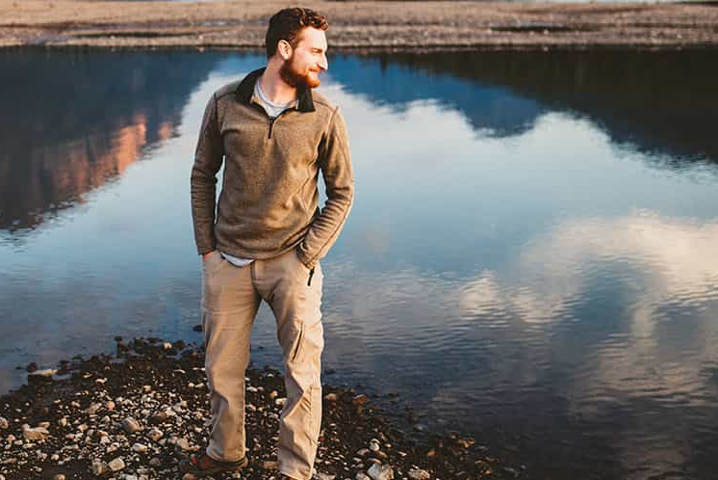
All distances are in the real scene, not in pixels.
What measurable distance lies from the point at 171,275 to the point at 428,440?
212 inches

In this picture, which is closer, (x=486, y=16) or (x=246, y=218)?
(x=246, y=218)

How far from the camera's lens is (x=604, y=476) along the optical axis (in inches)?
274

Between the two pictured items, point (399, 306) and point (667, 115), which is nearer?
point (399, 306)

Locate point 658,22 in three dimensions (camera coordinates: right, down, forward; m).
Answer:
(15.89, -11.63, 47.10)

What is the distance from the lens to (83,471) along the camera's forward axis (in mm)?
6714

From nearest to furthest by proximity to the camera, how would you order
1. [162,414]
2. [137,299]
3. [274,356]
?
1. [162,414]
2. [274,356]
3. [137,299]

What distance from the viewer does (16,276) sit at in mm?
11569

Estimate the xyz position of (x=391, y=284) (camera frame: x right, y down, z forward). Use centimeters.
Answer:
(39, 56, 1133)

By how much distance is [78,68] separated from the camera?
114 ft

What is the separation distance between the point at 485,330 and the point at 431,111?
1587cm

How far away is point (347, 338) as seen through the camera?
378 inches

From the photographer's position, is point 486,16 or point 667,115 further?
point 486,16

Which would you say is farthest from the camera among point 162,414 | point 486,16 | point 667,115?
point 486,16

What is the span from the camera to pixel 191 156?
19.0 meters

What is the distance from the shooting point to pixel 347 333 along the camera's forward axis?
9770 mm

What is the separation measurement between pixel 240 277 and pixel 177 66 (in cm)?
3080

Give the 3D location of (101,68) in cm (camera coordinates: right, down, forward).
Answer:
(-1066, -706, 3483)

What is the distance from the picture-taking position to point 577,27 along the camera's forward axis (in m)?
46.7

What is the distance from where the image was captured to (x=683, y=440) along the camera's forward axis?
7545 millimetres

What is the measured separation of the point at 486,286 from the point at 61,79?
81.7 feet

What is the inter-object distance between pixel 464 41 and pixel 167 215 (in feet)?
99.1

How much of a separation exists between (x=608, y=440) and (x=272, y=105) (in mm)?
3988
